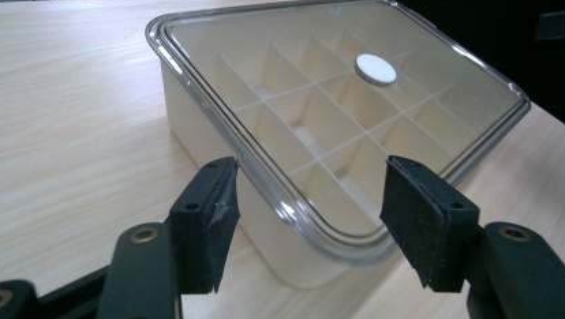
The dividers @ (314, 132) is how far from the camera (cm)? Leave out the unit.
28.0
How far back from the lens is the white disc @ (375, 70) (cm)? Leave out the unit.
23.6
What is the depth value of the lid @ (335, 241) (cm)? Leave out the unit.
13.0
